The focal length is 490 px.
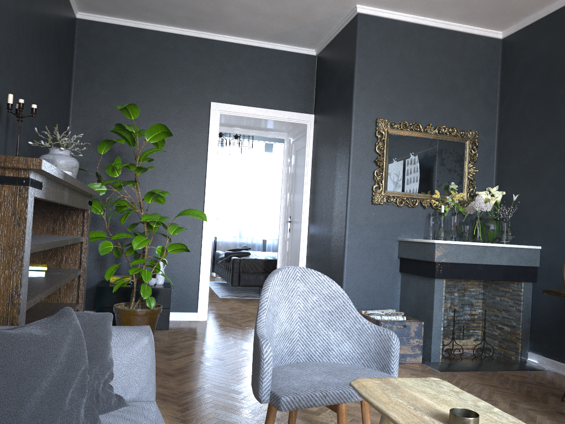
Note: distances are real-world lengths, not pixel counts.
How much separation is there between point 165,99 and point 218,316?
2.38m

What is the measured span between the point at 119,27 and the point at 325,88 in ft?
7.11

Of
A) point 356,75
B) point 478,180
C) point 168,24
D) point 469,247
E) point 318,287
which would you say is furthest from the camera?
point 168,24

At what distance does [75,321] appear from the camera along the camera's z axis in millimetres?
1299

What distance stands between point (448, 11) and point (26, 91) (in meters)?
3.50

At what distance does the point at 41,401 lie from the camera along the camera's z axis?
1081 mm

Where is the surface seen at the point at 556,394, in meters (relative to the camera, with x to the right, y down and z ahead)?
(1.81, 1.15, 3.23)

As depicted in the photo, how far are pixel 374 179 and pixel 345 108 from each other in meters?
0.72

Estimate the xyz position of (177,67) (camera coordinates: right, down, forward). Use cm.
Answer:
(-109, -158, 506)

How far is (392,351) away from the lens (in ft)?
6.60

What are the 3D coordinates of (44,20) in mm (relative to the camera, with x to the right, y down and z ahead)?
(-1743, -1461, 3581)

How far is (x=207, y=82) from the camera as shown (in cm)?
513

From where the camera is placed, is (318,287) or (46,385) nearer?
(46,385)

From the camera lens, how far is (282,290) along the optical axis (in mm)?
2080

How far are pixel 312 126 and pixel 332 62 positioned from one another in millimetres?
752

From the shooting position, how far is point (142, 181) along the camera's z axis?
4.96 m

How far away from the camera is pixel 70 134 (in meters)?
4.79

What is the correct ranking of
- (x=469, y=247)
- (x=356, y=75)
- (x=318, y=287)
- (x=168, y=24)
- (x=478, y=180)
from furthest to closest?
(x=168, y=24) > (x=478, y=180) > (x=356, y=75) > (x=469, y=247) > (x=318, y=287)

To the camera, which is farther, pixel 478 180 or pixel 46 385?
pixel 478 180

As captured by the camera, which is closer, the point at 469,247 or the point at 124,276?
the point at 469,247

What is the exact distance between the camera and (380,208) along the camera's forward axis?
14.4ft

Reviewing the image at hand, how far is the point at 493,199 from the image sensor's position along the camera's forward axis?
175 inches

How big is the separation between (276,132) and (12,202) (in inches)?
185
